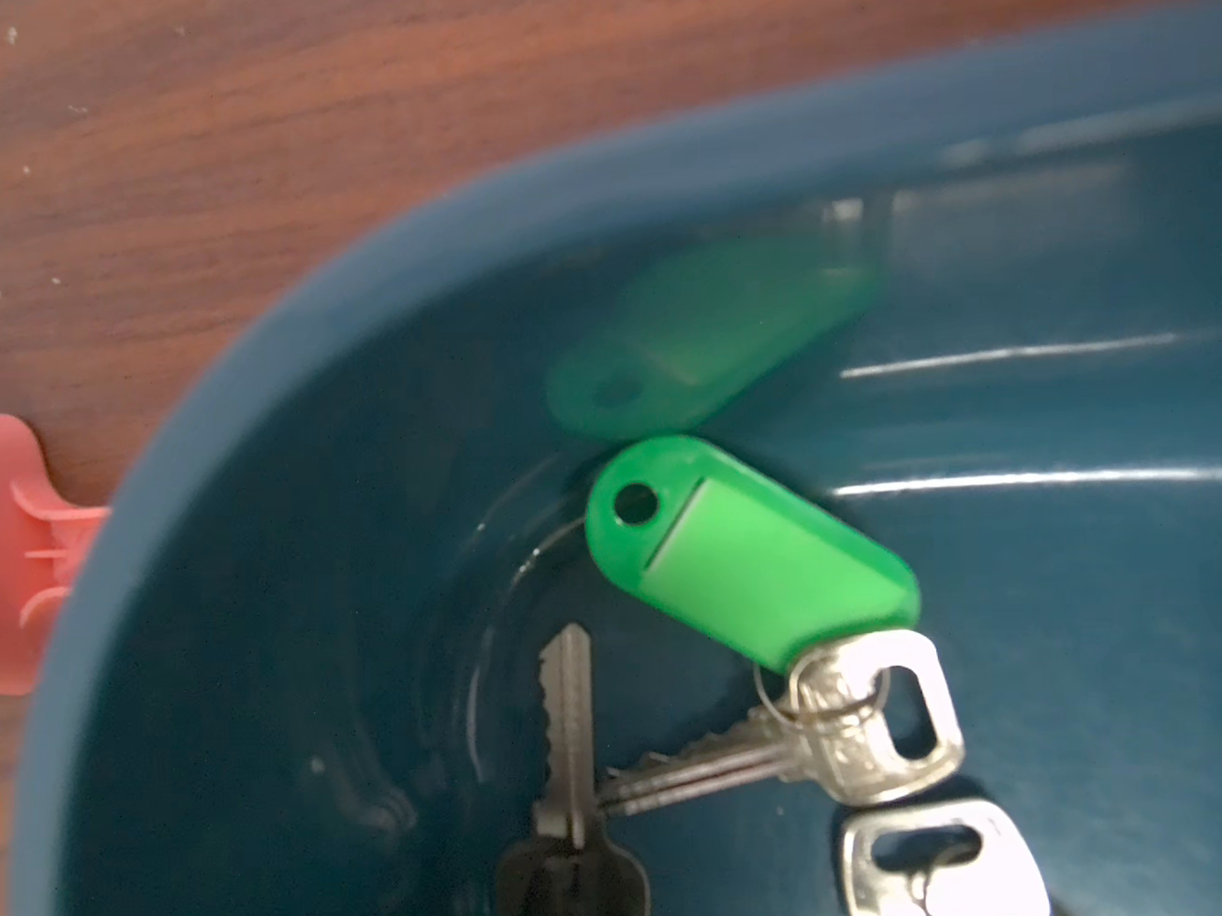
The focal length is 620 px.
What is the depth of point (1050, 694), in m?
0.084
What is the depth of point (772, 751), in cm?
9.1
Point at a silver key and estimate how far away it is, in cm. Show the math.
Location: (824, 740)
Edge pixels: (600, 790), (949, 697)
Size in pixels = √((949 - 600)² + (790 - 697)²) = 361 px
Actual size ≈ 5.2 cm
Distance = focal length × actual size / size in pixels = 620 × 5.2 / 361 = 8.9 cm
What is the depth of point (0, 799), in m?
0.128
